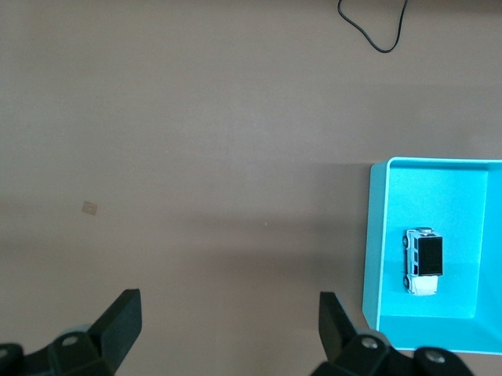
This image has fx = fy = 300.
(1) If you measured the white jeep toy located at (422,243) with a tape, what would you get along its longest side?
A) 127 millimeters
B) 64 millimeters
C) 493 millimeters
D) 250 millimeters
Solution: A
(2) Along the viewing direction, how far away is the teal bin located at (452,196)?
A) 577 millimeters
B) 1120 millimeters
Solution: A
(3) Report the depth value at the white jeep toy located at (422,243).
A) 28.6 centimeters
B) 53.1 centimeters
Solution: B
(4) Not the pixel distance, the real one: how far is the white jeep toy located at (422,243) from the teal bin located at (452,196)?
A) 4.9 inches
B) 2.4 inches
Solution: A
